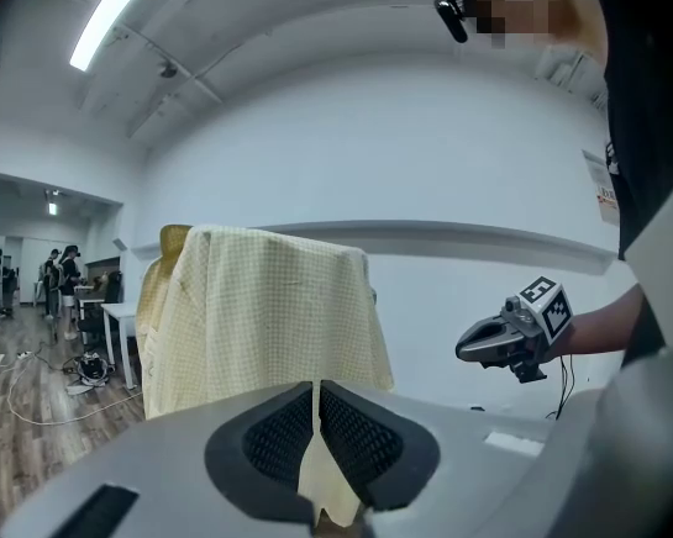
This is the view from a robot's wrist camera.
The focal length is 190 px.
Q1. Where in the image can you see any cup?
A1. Not in this picture

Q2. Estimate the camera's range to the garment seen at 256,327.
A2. 18.7cm

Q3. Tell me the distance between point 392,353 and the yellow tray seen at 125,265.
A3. Can't see any yellow tray

